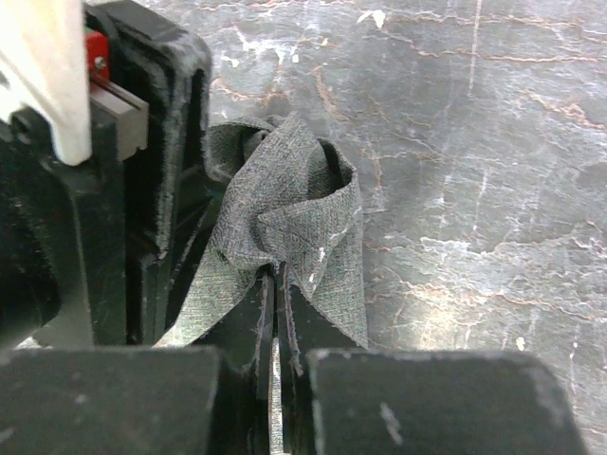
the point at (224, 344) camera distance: 7.9 cm
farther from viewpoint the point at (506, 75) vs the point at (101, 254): The point at (506, 75)
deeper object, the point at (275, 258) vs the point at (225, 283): The point at (225, 283)
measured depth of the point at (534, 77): 17.8 cm
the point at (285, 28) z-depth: 20.1 cm
